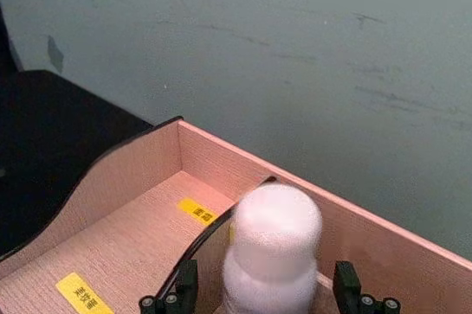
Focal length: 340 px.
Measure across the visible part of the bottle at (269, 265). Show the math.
Real size: about 4.2 cm
Edge pixels: (224, 261), (316, 270)
Size in the image = sqrt((316 - 224)^2 + (270 - 261)^2) = 92 px
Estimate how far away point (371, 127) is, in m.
0.32
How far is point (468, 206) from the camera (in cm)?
29.8
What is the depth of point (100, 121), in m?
0.56
